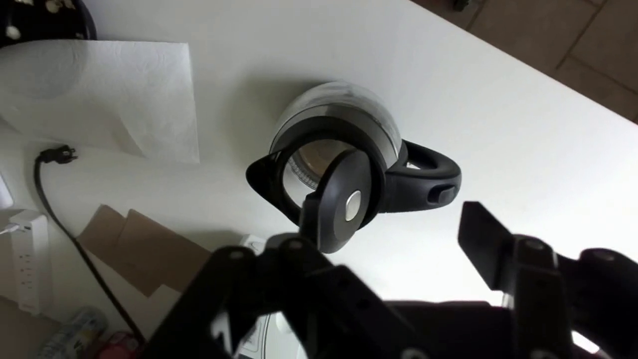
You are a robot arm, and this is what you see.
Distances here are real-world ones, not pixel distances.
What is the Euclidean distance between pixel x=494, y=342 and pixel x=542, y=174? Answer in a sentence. Pixel x=542, y=174 lies at a distance from pixel x=494, y=342 of about 53.4 cm.
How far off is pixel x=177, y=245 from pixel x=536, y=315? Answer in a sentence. Going straight from pixel x=536, y=315 to pixel x=177, y=245 covers 64.4 cm.
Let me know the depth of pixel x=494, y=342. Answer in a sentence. In camera coordinates, pixel x=494, y=342 has a depth of 8.3 cm.
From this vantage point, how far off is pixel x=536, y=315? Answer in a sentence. Relative to the camera, pixel x=536, y=315 sits at a depth of 8.2 cm.
